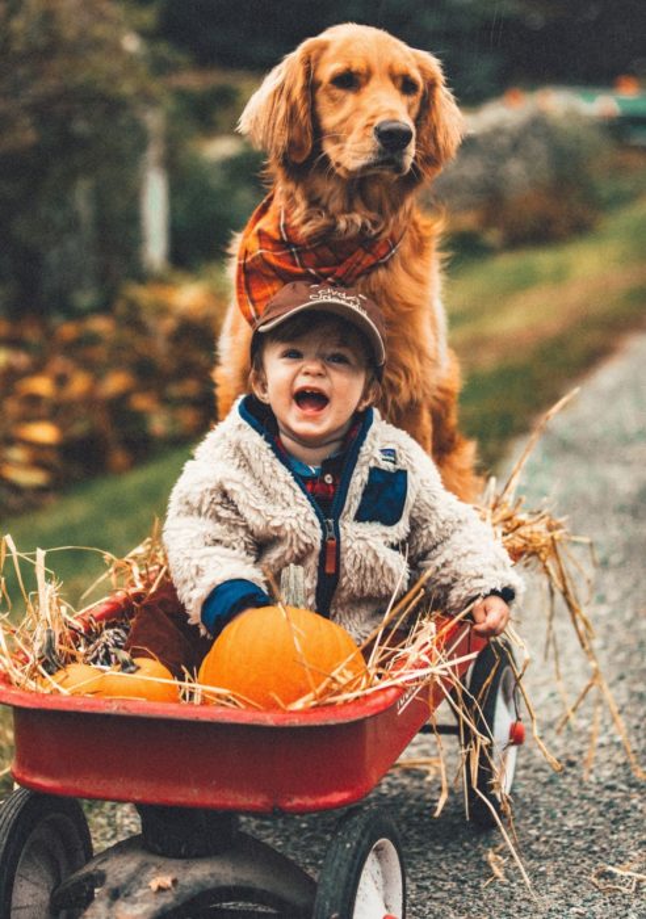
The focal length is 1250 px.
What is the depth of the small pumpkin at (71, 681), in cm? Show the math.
Edges: (38, 679), (99, 682)
Real size ≈ 13.4 cm
Apparent size = √((99 - 38)² + (682 - 679)²) = 61 px
Distance = focal length × real size / apparent size = 1250 × 13.4 / 61 = 274.6 cm
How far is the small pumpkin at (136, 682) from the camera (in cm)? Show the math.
Edges: (99, 683), (179, 689)
Real size ≈ 17.5 cm
Apparent size = √((179 - 99)² + (689 - 683)²) = 80 px
Distance = focal length × real size / apparent size = 1250 × 17.5 / 80 = 273.4 cm
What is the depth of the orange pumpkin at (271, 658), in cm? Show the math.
Edges: (211, 644), (364, 683)
Real size ≈ 34.2 cm
Apparent size = √((364 - 211)² + (683 - 644)²) = 158 px
Distance = focal length × real size / apparent size = 1250 × 34.2 / 158 = 270.6 cm
